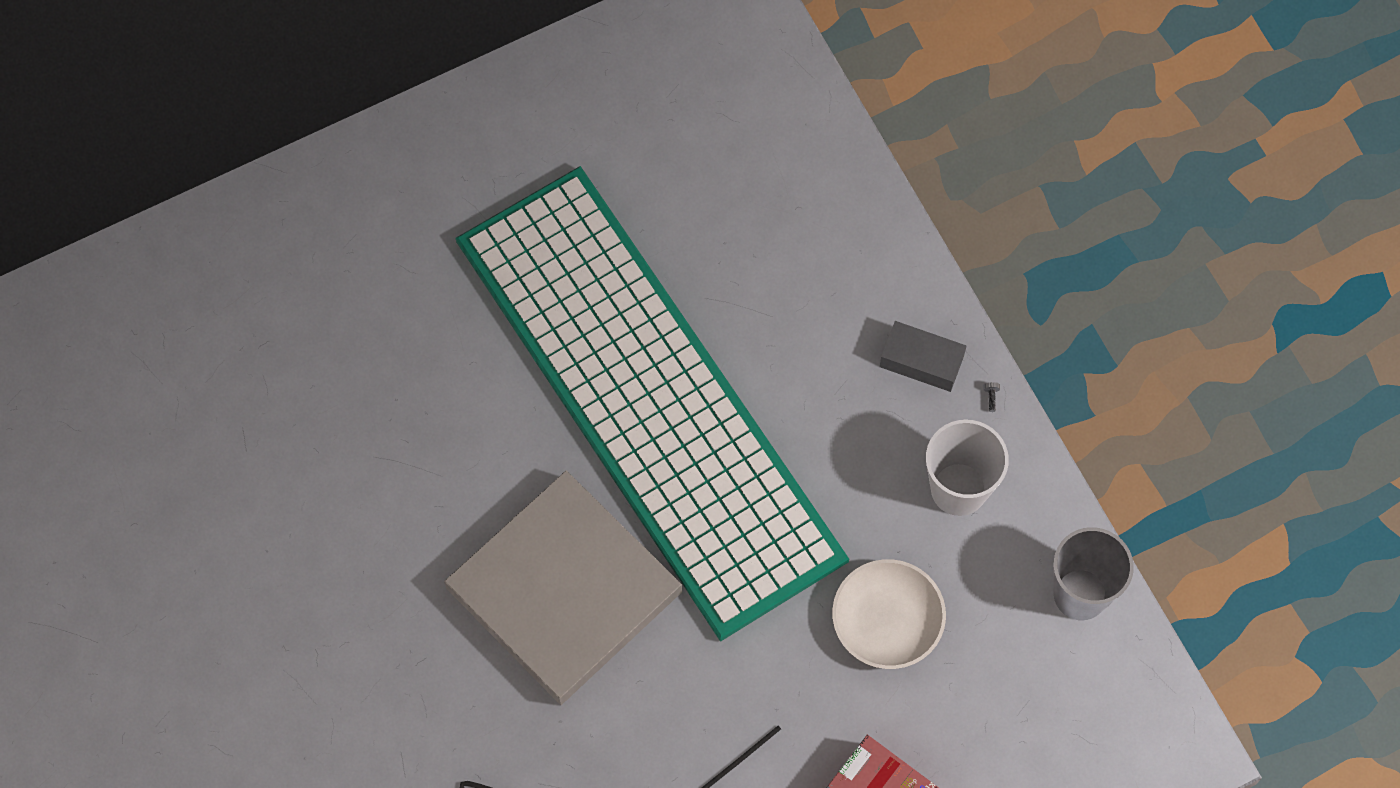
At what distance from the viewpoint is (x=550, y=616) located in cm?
237.4

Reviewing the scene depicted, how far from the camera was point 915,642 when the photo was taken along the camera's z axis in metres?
2.39

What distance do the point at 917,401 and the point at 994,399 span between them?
0.07m

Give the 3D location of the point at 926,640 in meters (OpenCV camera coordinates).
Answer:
(0.190, 0.207, 2.381)

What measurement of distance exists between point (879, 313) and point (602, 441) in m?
0.27

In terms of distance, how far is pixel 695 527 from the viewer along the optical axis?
2.41 meters

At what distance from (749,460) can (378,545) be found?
32.5cm

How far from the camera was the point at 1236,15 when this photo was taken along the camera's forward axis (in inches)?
132.97

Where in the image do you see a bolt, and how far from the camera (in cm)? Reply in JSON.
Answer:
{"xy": [992, 390], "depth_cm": 246.0}

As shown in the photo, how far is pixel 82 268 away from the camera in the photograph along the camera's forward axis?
251.0 cm

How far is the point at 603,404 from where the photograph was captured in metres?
2.45

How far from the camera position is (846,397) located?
8.095 feet

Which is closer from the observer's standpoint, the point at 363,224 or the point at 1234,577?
the point at 363,224

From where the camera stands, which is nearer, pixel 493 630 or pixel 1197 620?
pixel 493 630

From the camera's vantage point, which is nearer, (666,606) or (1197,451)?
(666,606)

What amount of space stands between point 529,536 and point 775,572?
8.28 inches

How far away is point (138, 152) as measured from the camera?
243.1 cm

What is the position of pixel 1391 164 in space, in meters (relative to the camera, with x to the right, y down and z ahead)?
(0.807, -0.268, 3.311)

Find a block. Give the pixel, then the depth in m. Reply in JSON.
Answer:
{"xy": [922, 356], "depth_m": 2.453}
